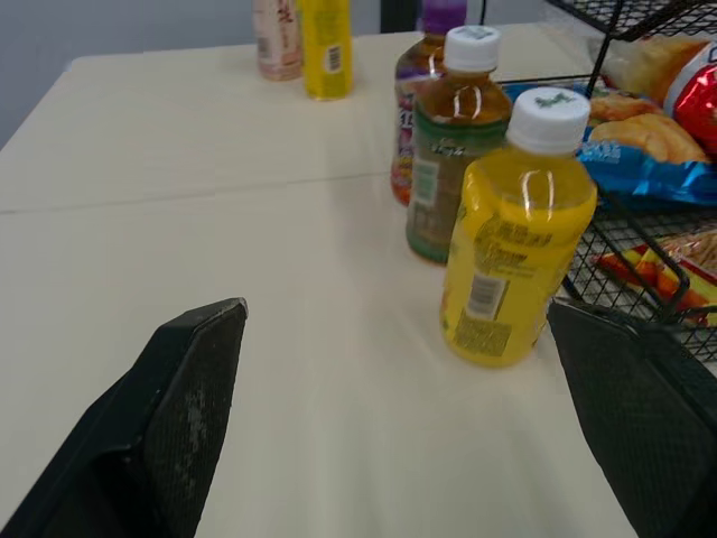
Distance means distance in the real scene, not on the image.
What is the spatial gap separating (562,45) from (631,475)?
28.32 inches

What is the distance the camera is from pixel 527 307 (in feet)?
0.75

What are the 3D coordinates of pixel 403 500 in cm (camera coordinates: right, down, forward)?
(2.2, 11.6, 21.9)

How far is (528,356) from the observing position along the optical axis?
27.4 centimetres

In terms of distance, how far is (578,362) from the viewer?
90mm

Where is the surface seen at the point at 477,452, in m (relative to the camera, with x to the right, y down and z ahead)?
(0.063, 0.098, 0.235)

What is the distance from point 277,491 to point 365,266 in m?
0.17

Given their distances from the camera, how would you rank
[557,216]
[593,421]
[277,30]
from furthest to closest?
[277,30] → [557,216] → [593,421]

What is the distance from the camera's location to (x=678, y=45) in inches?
14.15

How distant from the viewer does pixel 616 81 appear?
15.52 inches

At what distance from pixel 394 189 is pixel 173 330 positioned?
32.7cm

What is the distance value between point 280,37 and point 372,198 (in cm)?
28.7

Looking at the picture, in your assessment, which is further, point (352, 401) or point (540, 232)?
point (352, 401)

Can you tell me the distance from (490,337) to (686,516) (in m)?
0.19

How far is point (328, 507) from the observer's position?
21.8 centimetres

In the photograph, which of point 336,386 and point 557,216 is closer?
point 557,216

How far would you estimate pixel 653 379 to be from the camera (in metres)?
0.07

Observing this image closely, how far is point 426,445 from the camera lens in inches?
9.37

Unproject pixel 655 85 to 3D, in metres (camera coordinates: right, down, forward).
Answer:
(0.250, -0.155, 0.368)

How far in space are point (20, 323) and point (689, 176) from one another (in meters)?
0.48

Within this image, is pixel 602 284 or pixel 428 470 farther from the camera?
pixel 602 284

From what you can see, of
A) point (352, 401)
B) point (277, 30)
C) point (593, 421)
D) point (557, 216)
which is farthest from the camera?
point (277, 30)

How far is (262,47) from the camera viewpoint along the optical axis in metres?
0.55
